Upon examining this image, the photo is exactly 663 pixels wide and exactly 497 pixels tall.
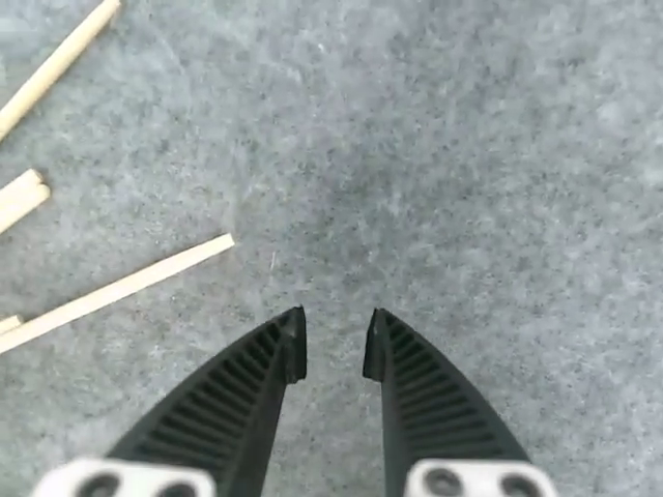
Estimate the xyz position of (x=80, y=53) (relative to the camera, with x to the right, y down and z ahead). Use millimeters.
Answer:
(-84, -65, 161)

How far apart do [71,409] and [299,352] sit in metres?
0.101

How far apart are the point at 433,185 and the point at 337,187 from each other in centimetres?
3.1

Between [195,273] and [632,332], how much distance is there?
0.143m

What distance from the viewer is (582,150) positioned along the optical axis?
0.483ft

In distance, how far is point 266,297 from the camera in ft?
0.521

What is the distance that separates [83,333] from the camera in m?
0.166

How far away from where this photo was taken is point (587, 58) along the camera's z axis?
0.479ft

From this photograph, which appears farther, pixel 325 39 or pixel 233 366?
pixel 325 39

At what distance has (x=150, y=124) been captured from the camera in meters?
0.160

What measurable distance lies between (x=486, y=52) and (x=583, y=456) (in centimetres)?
13.3

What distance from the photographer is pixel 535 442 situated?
15.3 centimetres

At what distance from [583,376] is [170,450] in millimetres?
129

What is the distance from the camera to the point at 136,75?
0.160 meters

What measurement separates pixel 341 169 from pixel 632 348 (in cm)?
10.8

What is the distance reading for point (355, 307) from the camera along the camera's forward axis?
0.512 ft

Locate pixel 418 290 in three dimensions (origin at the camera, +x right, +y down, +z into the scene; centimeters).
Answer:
(3.0, 1.5, 15.4)

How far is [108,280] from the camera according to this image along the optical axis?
0.539 feet

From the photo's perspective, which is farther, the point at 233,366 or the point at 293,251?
the point at 293,251

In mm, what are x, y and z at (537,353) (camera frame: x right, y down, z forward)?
(67, 35, 151)
